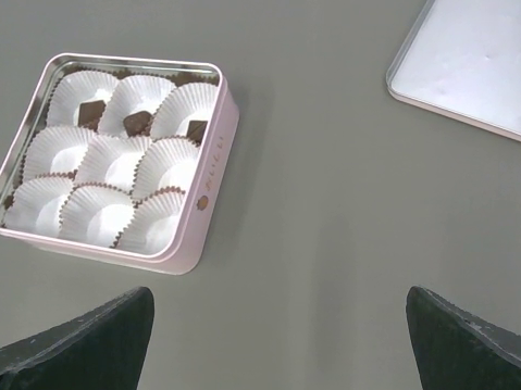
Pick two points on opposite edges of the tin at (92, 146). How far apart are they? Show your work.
Real span ~ 19.1 cm
Edges: (19, 126), (220, 182)
Apparent span = sqrt((220 - 19)**2 + (182 - 126)**2) = 209 px
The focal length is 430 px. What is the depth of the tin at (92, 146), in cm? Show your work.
Distance = focal length * real span / apparent span = 430 * 19.1 / 209 = 39.3 cm
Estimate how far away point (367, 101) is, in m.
0.399
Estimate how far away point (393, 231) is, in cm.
35.5
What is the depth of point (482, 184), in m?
0.356
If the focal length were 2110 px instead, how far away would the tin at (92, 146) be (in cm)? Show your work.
Distance = focal length * real span / apparent span = 2110 * 19.1 / 209 = 192.8 cm
